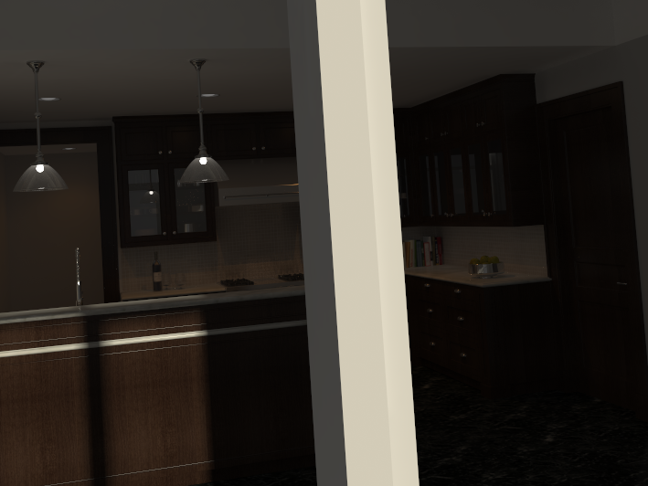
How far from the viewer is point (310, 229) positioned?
1180mm

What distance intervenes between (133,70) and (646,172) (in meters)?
3.50

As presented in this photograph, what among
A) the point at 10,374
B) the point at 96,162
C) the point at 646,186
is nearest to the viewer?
the point at 10,374

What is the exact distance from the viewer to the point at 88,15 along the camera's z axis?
4.58 metres

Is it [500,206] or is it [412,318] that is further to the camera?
[412,318]

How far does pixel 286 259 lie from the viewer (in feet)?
27.6

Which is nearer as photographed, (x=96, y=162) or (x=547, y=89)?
(x=547, y=89)

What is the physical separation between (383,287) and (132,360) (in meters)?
3.86

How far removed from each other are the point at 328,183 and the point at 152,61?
4.27 meters

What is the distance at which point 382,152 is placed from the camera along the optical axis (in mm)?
1168

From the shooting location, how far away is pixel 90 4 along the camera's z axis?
4.58 m

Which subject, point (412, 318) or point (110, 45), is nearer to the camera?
point (110, 45)

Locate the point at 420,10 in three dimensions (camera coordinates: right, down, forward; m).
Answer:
(0.63, -1.51, 5.13)

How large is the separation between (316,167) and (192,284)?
717 cm

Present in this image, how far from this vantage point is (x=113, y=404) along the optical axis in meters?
4.77

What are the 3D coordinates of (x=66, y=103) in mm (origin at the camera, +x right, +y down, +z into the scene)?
(-2134, -1152, 6612)

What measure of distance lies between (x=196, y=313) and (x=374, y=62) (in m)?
3.87

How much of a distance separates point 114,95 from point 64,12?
1.81 metres

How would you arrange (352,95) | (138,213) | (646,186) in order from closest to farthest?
(352,95) < (646,186) < (138,213)

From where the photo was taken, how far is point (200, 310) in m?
4.88

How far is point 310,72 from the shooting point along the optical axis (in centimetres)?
112

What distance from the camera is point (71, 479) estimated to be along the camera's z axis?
4.72m

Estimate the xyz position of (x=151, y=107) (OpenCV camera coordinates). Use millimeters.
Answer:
(-1547, -1213, 7149)
